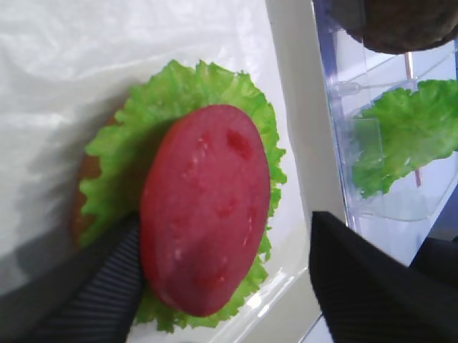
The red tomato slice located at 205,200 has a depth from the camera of 5 in.
